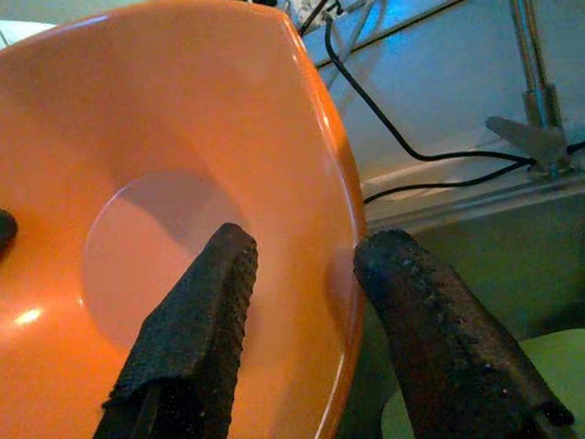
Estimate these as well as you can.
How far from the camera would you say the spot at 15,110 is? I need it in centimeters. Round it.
18
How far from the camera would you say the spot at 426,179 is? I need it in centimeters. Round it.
46
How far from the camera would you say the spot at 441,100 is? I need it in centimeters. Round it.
43
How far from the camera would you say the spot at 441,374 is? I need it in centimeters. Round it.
6
